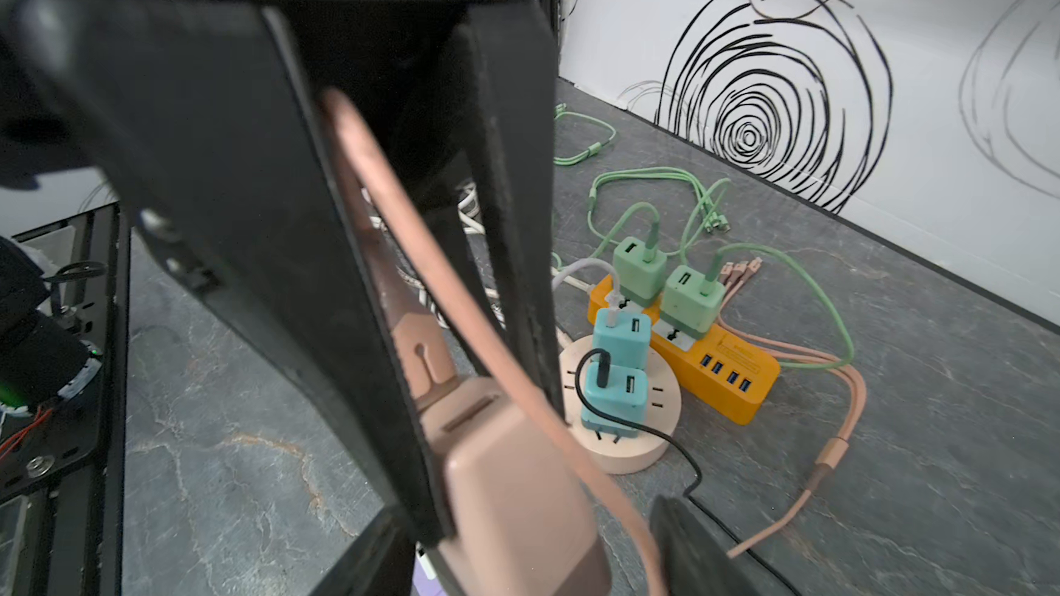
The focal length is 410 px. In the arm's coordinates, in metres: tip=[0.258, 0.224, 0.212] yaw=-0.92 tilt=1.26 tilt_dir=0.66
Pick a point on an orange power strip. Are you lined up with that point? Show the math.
Orange power strip: at (723, 368)
Going straight down, the gripper lands at: (525, 518)
Offset right in the image: about 0.149 m
Offset up in the image: about 0.150 m
Image right, in the arm's axes = (cos(yaw), sin(yaw)) = (cos(-0.92), sin(-0.92)) = (0.606, -0.796)
Image up, in the arm's axes = (-sin(yaw), cos(yaw)) = (0.796, 0.606)
Move = offset right * image right + offset up * image up = 0.149 * (0.606, -0.796) + 0.150 * (0.796, 0.606) = (0.210, -0.028) m
Goal = tip + move = (0.258, 0.224) + (0.210, -0.028) = (0.468, 0.196) m
Distance to move = sqrt(0.210^2 + (-0.028)^2) = 0.212 m
Lined up (within 0.02 m)? 0.212 >= 0.02, so no
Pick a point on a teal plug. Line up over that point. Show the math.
Teal plug: at (622, 332)
Going straight down, the gripper lands at: (525, 518)
Offset right in the image: about 0.065 m
Offset up in the image: about 0.152 m
Image right, in the arm's axes = (cos(yaw), sin(yaw)) = (cos(-0.92), sin(-0.92)) = (0.606, -0.796)
Image up, in the arm's axes = (-sin(yaw), cos(yaw)) = (0.796, 0.606)
Move = offset right * image right + offset up * image up = 0.065 * (0.606, -0.796) + 0.152 * (0.796, 0.606) = (0.160, 0.040) m
Goal = tip + move = (0.258, 0.224) + (0.160, 0.040) = (0.418, 0.264) m
Distance to move = sqrt(0.160^2 + 0.040^2) = 0.165 m
Lined up already (within 0.02 m)? 0.165 >= 0.02, so no
